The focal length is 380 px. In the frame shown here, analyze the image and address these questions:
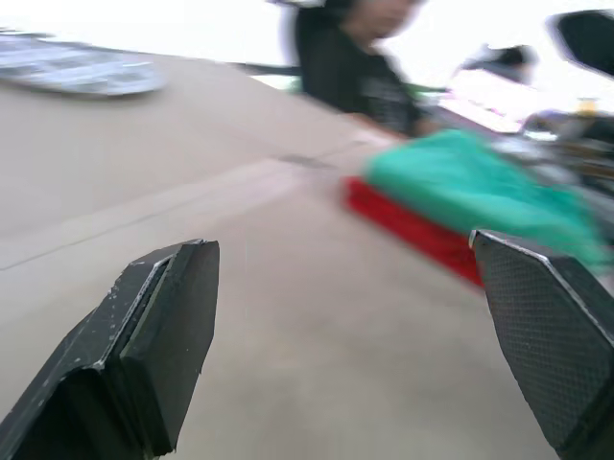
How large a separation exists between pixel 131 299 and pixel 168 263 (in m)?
0.011

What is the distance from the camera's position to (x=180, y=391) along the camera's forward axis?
2.73 inches

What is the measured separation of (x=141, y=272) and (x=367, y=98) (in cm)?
98.3

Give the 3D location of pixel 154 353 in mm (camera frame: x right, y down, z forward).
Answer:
(-24, 20, 59)

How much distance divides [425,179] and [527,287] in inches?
12.81

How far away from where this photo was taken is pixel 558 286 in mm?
66

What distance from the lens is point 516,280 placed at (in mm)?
79

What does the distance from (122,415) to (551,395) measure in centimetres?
7.4

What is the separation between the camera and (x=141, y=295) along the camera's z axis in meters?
0.065

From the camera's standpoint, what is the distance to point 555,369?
0.217 feet

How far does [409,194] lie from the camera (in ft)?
1.230

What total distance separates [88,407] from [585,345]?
0.077 meters

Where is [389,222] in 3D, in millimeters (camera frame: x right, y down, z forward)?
(80, -5, 370)

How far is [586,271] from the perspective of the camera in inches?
2.72

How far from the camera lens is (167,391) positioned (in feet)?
0.209

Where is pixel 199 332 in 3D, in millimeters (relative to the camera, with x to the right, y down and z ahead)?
(-23, 22, 80)

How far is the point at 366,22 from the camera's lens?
3.072ft

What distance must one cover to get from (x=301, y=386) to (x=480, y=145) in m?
0.436
